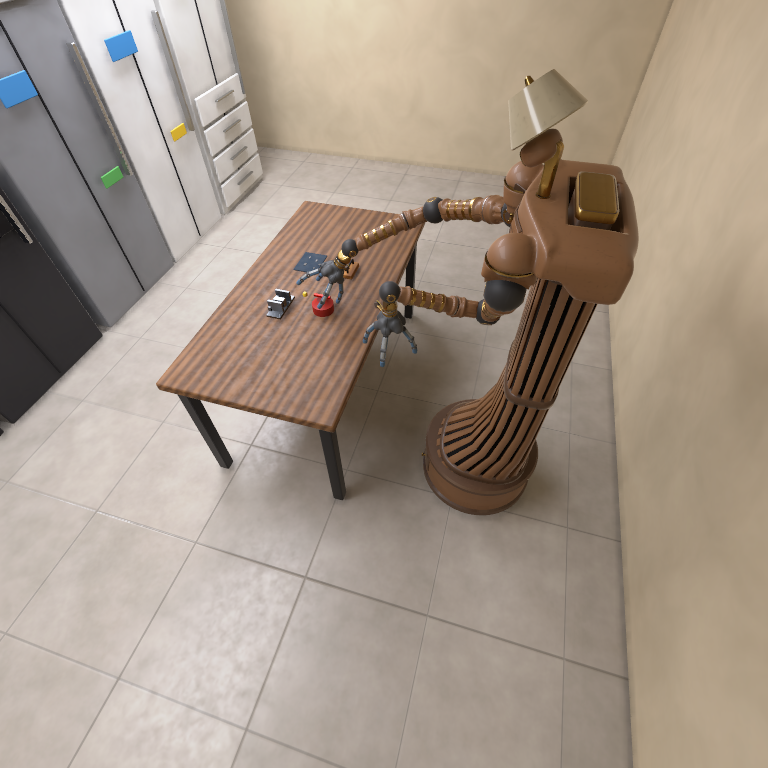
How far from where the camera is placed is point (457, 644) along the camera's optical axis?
1.98 m

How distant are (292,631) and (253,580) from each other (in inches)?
12.46

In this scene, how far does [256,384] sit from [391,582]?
3.829 ft

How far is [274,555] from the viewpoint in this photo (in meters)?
2.24

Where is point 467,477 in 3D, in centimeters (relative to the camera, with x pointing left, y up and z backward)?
(-41.9, -46.9, -219.4)

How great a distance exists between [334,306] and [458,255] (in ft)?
6.70

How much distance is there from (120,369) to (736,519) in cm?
347.3

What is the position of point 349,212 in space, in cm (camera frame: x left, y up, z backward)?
(22.7, 112.7, -287.1)

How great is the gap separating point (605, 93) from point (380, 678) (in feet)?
16.47

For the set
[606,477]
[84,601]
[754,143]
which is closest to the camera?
[754,143]

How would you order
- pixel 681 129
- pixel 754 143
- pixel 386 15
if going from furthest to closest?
pixel 386 15, pixel 681 129, pixel 754 143

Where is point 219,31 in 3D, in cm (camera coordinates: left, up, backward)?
(142.6, 305.5, -378.8)

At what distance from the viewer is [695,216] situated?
2236 mm

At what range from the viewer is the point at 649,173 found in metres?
3.16

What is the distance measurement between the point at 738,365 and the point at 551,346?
71.7cm

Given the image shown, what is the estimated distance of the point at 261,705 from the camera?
6.052 feet

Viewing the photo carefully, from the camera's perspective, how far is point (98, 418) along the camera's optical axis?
2.81 meters

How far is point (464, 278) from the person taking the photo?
3709 millimetres

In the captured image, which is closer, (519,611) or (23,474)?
(519,611)

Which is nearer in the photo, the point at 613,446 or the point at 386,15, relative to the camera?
the point at 613,446

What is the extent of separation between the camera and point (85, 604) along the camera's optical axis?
2103 millimetres

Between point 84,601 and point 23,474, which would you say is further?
point 23,474

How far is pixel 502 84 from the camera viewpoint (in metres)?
4.27
